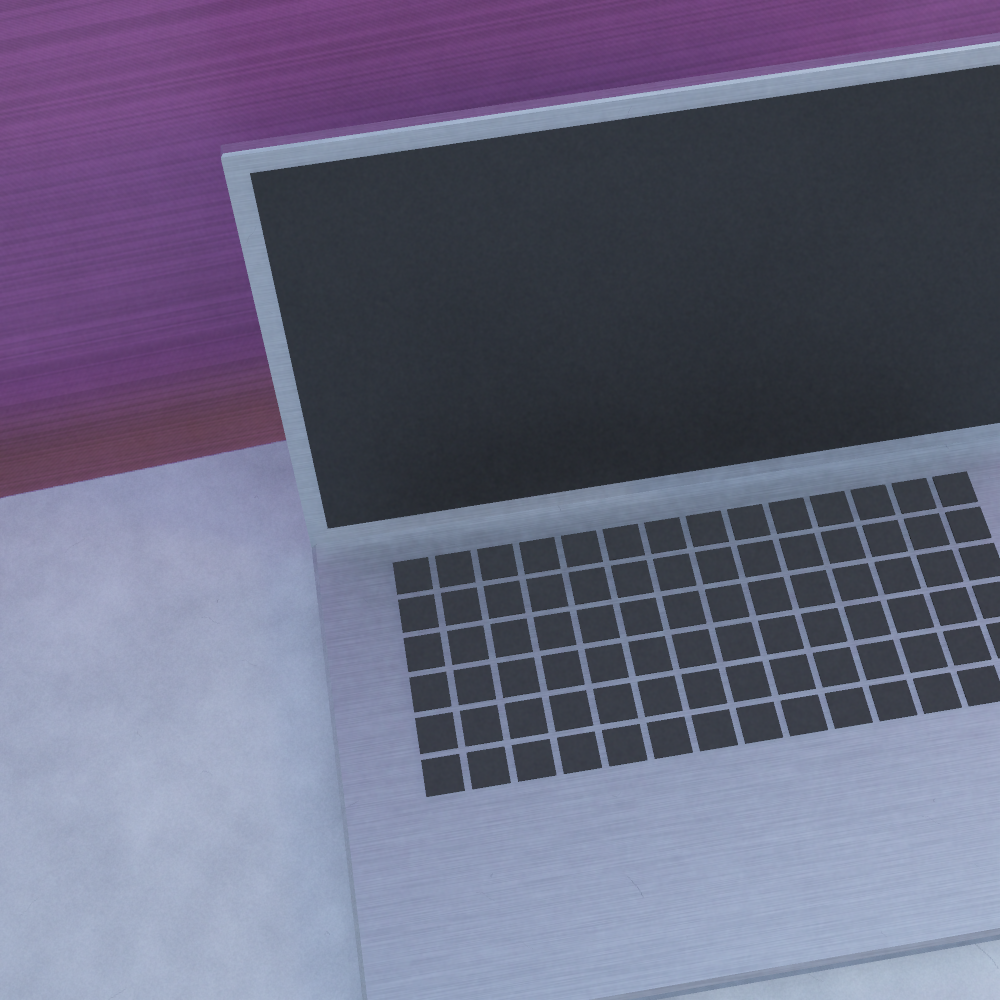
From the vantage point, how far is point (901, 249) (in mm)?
635

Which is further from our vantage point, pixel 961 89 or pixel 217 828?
pixel 217 828

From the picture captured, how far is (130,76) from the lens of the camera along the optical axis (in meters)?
0.593

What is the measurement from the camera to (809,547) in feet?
2.270

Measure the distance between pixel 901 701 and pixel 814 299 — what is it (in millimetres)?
171

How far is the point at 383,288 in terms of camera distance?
2.002 feet

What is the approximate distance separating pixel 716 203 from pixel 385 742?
25.7 cm

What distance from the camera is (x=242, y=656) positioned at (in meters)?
0.689

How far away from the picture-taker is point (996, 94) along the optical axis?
0.589 meters

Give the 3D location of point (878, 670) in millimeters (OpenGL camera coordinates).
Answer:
(160, -72, -660)

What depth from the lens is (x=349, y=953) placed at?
61.8 cm

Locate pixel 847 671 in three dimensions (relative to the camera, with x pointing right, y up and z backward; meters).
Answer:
(0.147, -0.072, -0.660)

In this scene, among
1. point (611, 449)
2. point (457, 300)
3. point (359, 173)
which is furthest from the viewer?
point (611, 449)

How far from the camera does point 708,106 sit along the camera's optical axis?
575 mm

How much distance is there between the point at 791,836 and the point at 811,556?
0.129 m

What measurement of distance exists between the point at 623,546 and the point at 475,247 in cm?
16.3

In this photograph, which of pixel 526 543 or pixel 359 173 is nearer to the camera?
pixel 359 173

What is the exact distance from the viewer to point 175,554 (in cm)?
71.7

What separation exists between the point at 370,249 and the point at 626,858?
0.851ft

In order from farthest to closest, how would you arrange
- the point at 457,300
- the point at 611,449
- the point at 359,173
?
the point at 611,449 > the point at 457,300 > the point at 359,173

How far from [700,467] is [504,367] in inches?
4.45

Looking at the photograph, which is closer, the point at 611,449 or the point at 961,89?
the point at 961,89

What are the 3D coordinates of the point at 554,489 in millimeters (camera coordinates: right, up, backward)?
(24, 5, -701)
